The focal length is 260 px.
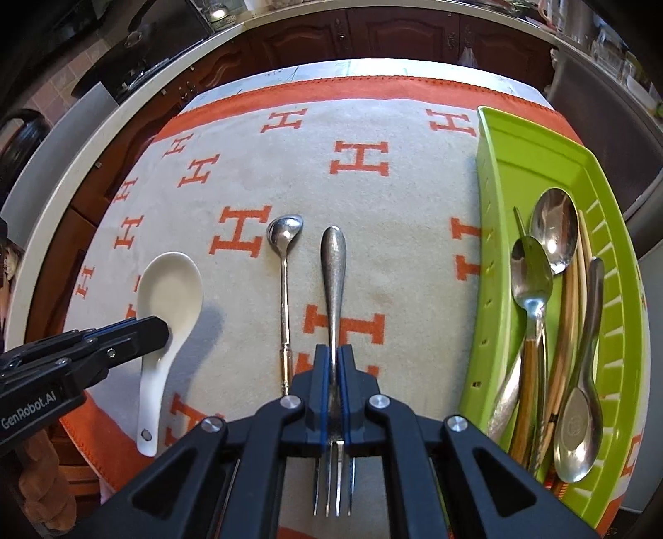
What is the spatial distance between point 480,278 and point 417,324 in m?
0.05

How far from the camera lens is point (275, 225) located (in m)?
0.17

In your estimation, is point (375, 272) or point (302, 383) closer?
point (302, 383)

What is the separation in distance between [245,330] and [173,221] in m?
0.14

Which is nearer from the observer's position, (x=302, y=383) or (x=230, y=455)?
(x=230, y=455)

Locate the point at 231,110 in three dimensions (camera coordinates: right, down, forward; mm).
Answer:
(-143, -249, 275)

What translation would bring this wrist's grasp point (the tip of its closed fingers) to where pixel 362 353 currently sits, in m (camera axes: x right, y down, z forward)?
(0.015, 0.000, 0.003)

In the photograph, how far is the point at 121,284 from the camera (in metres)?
0.19

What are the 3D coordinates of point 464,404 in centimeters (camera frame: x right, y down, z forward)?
(6.6, 5.9, 10.5)

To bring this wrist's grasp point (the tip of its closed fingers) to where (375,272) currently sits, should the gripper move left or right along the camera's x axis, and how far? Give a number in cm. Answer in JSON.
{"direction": "right", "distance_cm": 2.5}

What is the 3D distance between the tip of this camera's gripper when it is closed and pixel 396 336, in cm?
3.5

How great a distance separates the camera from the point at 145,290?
4.48 inches

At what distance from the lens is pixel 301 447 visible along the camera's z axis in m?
0.07

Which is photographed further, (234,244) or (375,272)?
(234,244)

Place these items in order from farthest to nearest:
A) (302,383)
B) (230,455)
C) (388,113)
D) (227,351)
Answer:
(388,113)
(227,351)
(302,383)
(230,455)

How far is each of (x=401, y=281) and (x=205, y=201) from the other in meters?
0.18

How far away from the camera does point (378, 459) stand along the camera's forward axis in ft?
0.36

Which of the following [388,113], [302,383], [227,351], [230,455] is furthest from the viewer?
[388,113]

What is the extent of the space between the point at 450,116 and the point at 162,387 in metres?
0.33

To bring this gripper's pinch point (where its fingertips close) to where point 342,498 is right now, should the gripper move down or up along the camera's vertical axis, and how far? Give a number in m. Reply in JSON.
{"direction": "down", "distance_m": 0.077}

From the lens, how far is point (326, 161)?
0.19m

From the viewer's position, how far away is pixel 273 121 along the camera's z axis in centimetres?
23.5

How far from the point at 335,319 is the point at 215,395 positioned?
0.09 metres

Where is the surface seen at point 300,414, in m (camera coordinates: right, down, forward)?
(-0.010, 0.042, 0.075)

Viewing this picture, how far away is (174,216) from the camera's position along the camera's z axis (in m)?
0.21

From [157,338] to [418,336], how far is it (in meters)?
0.14

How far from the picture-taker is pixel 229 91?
0.33 metres
